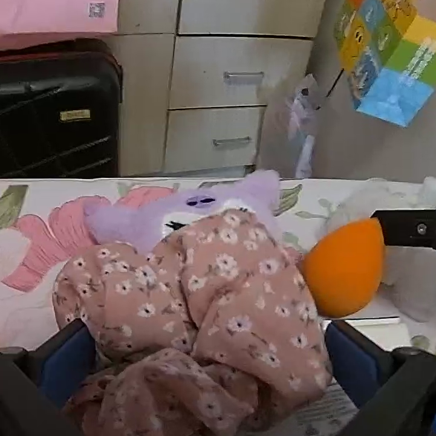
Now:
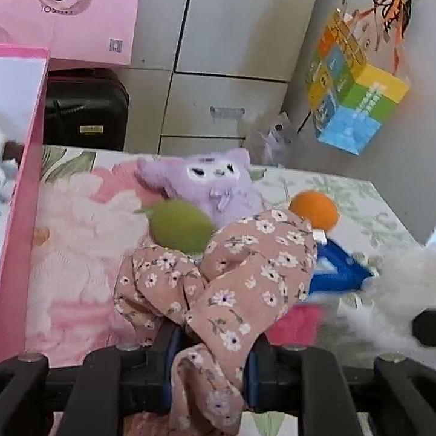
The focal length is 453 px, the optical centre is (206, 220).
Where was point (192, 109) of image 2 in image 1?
[202, 76]
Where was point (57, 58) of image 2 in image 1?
[25, 33]
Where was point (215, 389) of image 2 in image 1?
moved
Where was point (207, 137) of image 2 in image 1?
[223, 107]
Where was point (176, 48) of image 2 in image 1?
[177, 6]
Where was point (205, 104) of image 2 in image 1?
[217, 69]
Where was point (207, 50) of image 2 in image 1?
[213, 6]
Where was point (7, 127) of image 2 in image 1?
out of view
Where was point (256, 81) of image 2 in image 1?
[275, 40]
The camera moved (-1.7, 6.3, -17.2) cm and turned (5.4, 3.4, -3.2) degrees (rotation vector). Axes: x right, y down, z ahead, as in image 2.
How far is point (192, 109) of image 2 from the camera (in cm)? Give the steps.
Match in image 1: (202, 76)
Lens distortion: too large to triangulate
Depth by eye ≈ 118.2 cm
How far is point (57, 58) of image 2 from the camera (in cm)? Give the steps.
Match in image 1: (25, 33)
Lens distortion: too large to triangulate
Depth by eye ≈ 81.3 cm
